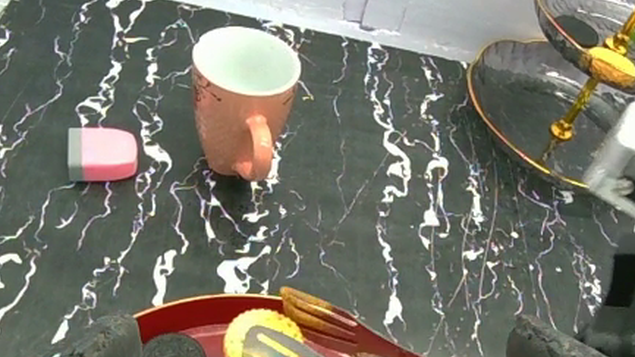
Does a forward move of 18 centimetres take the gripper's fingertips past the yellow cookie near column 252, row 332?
yes
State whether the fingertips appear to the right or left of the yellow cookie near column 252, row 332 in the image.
right
